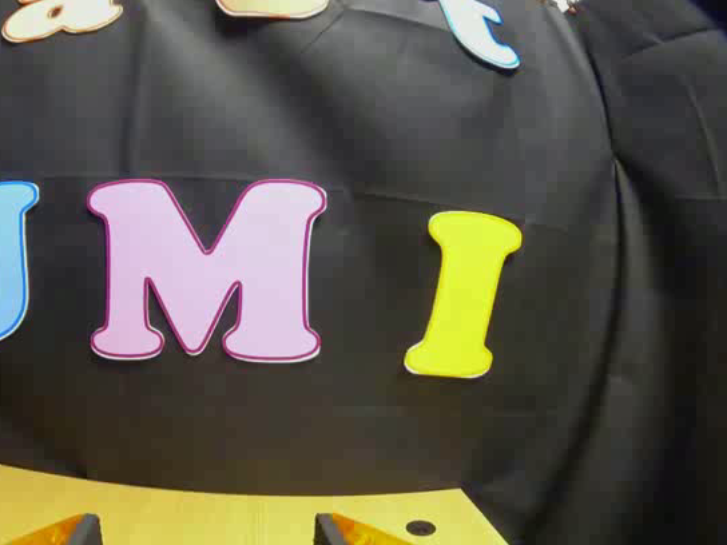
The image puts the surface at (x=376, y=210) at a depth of 24.1 in.
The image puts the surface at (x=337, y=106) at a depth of 21.6 in.
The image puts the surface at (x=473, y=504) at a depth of 30.1 in.
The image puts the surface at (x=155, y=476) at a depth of 25.4 in.
